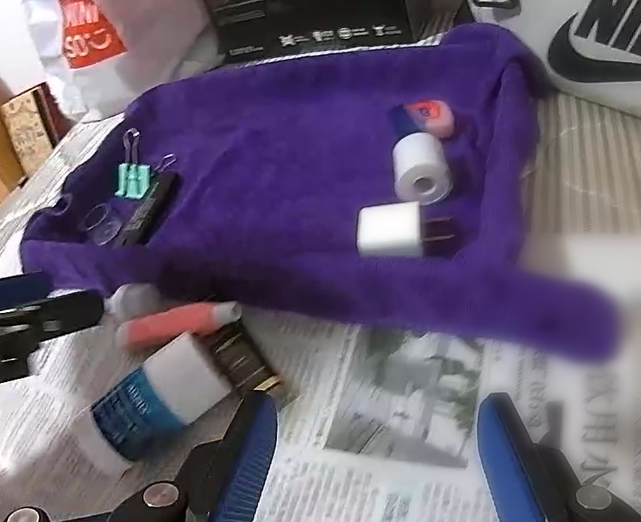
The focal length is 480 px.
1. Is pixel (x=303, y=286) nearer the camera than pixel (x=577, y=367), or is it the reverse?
Pixel (x=577, y=367).
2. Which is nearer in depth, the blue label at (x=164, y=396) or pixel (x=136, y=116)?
The blue label at (x=164, y=396).
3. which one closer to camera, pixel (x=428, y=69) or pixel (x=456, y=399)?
Pixel (x=456, y=399).
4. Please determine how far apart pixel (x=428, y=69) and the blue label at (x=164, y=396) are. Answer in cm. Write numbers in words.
Twenty-seven centimetres.
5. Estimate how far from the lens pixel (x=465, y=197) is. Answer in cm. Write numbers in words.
Twenty-five centimetres.
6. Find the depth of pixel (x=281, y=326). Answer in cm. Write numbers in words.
Twenty-four centimetres.
